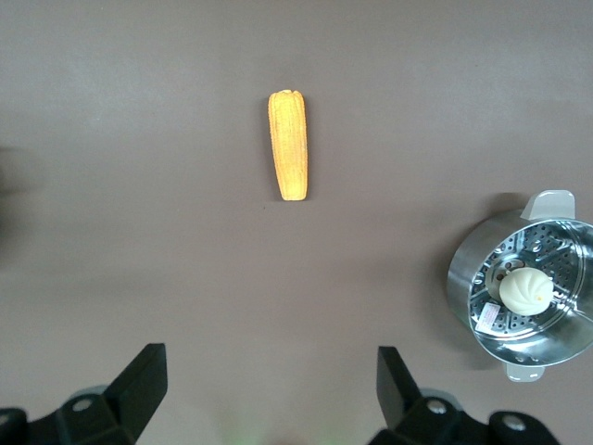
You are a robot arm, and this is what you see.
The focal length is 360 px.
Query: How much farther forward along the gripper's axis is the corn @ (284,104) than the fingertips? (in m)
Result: approximately 0.343 m
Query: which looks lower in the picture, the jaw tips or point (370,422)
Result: point (370,422)
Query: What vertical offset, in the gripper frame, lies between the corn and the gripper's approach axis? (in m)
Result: up by 0.183 m
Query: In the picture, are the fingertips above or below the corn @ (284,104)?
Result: below
